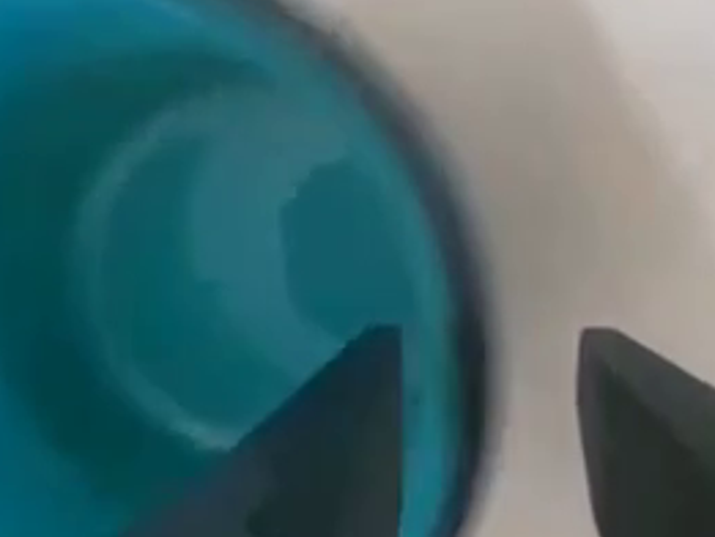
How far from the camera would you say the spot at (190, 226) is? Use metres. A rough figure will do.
0.20 metres
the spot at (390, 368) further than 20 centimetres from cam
no
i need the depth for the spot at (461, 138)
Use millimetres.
198 millimetres
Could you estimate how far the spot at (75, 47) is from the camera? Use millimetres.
155 millimetres
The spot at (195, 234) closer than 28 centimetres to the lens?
yes
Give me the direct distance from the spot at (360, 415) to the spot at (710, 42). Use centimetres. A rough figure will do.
14 centimetres
